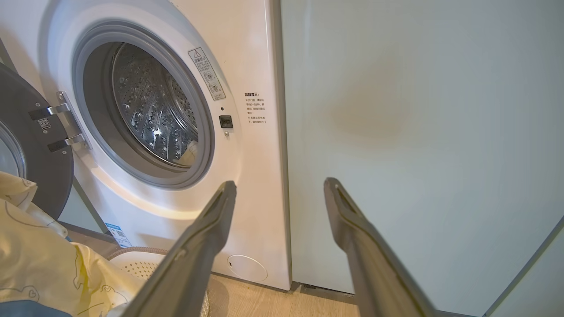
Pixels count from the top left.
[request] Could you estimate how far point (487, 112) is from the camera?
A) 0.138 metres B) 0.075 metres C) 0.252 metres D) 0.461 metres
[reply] C
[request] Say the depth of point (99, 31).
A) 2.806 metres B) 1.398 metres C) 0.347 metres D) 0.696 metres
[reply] C
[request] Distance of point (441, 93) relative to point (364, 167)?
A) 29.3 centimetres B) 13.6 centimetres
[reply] B
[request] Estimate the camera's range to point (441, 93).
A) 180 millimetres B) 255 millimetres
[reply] B
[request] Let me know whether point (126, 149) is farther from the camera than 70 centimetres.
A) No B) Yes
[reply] A
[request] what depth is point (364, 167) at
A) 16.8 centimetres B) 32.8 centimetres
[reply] B
